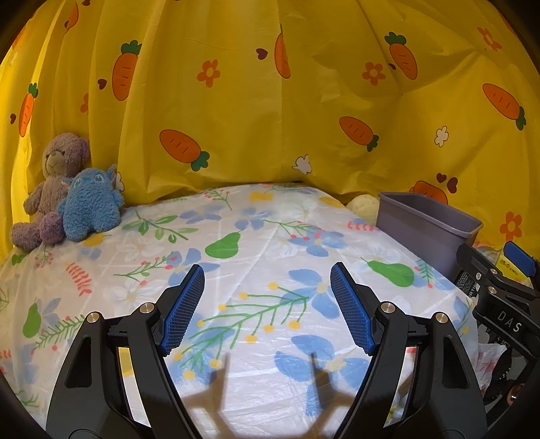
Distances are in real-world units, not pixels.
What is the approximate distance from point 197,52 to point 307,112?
37.0 cm

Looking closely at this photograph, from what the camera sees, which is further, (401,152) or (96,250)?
(401,152)

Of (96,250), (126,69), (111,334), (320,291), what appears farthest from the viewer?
(126,69)

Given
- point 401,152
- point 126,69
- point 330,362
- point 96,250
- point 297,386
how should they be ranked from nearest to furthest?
point 297,386, point 330,362, point 96,250, point 126,69, point 401,152

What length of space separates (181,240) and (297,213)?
25.4 centimetres

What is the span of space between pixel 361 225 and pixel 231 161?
0.379 meters

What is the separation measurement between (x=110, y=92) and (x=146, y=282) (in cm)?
50.4

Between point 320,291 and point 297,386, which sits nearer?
point 297,386

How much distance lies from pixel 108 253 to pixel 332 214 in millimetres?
492

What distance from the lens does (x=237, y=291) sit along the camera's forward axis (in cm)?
25.5

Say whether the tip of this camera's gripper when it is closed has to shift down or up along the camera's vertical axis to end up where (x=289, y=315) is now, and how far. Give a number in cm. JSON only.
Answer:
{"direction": "down", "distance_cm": 8.3}

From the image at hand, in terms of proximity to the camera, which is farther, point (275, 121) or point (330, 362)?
point (275, 121)

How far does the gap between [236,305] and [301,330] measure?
0.084 meters

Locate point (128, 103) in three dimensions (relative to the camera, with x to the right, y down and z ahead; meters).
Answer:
(-0.330, -0.266, 0.351)

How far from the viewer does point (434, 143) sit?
46.0 centimetres

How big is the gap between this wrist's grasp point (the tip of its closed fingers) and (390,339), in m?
0.090

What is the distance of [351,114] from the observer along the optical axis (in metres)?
0.575

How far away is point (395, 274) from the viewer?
0.270m

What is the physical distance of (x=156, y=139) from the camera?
0.474 metres

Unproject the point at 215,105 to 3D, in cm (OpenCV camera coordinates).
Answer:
(-14.0, -29.4, 48.4)

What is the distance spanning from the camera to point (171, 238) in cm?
37.7

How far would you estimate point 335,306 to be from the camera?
0.757 ft

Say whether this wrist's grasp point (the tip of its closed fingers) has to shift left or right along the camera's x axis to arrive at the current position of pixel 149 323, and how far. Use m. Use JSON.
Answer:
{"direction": "left", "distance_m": 0.045}

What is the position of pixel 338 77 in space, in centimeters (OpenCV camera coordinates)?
(22.9, -44.1, 52.3)

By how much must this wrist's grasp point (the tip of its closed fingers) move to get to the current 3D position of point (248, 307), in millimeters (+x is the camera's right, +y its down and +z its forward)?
(-22, 77, 101)

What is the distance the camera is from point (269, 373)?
0.501 feet

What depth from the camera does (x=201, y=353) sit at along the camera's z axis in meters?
0.167
